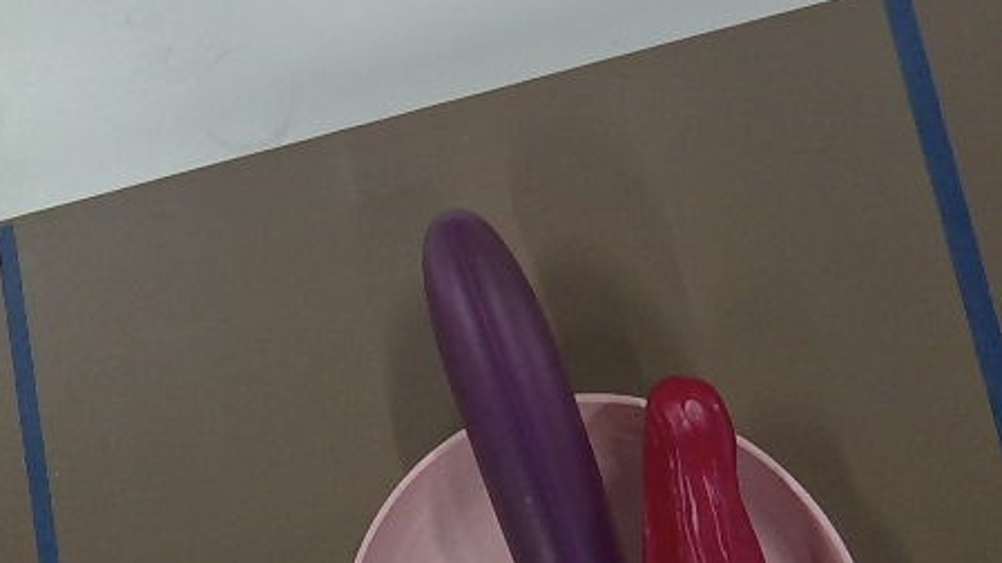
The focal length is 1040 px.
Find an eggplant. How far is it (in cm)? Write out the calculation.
Pixel: (509, 383)
Opposite edges: (513, 555), (610, 522)
Apparent span = √((610 − 513)² + (555 − 522)²) = 102 px
Physical span ≈ 3.6 cm
Depth = focal length × physical span / apparent span = 1040 × 3.6 / 102 = 36.7 cm
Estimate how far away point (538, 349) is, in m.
0.364
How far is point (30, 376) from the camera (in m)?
0.477
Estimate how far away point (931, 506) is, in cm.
38.8
